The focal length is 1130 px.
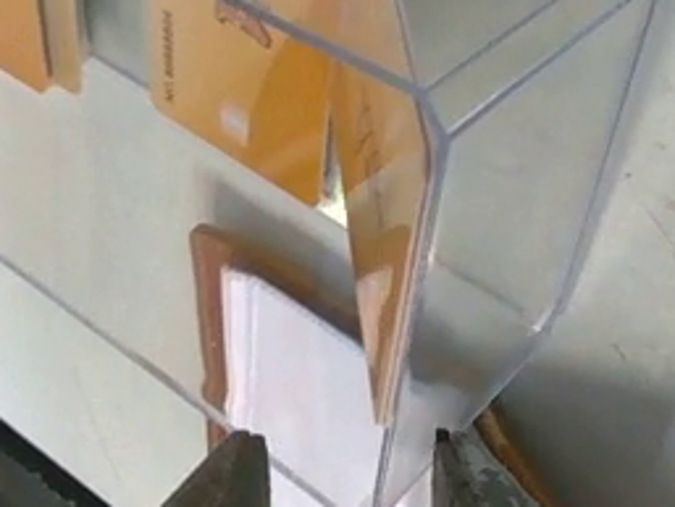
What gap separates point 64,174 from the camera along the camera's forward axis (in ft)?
1.098

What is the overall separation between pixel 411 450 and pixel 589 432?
50 millimetres

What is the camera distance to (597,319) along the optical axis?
22.6cm

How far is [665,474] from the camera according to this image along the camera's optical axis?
0.235 meters

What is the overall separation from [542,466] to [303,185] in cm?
8.5

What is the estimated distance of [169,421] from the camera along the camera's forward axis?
0.373 m

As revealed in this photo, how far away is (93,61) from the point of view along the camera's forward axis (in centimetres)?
29.4

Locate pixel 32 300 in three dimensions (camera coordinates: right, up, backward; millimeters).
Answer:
(-106, -17, -396)

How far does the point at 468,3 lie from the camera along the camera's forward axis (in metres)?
0.207

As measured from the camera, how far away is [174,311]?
1.097 feet

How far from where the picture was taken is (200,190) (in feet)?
0.961

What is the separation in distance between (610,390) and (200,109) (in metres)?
0.114

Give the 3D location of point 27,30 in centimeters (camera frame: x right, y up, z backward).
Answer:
(-7.5, 5.4, -27.7)

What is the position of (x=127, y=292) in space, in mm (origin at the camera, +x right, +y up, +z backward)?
(-64, -12, -347)

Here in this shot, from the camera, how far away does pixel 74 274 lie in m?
0.363
